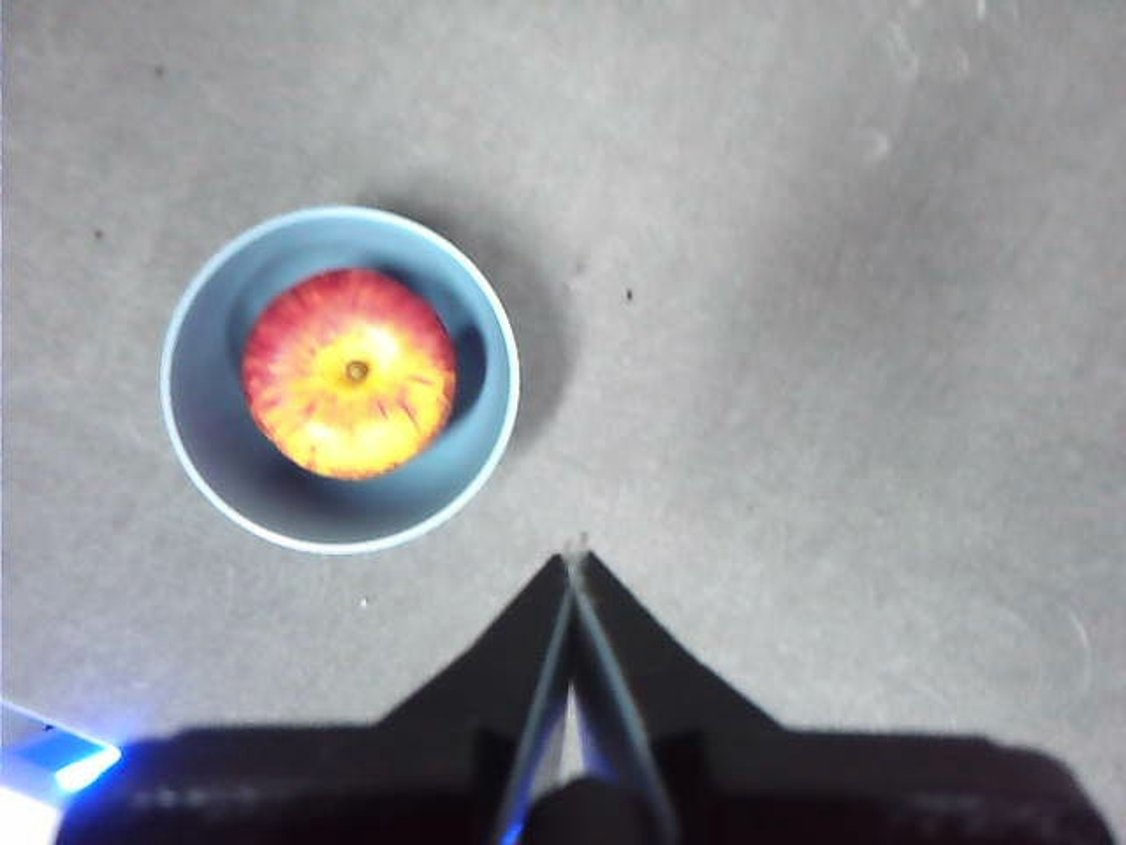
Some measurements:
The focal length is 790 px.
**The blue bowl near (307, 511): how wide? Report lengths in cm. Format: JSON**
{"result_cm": 12}

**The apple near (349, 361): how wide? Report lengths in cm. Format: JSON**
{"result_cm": 7}

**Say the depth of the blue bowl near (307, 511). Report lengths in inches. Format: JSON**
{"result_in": 12}

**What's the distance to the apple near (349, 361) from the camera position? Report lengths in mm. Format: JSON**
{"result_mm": 272}

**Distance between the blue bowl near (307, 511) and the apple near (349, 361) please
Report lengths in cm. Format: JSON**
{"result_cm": 6}

